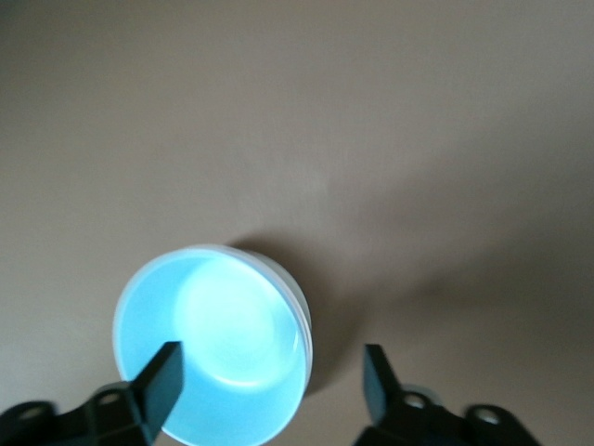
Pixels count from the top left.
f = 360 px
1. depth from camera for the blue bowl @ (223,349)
I'd estimate 252 millimetres.
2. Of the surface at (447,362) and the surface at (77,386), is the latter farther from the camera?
Yep.
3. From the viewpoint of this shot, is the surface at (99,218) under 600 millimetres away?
Yep.
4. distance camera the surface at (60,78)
That's 291 millimetres.
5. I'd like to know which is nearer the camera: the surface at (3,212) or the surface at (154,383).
The surface at (154,383) is the nearer one.
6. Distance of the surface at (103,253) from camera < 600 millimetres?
Yep.
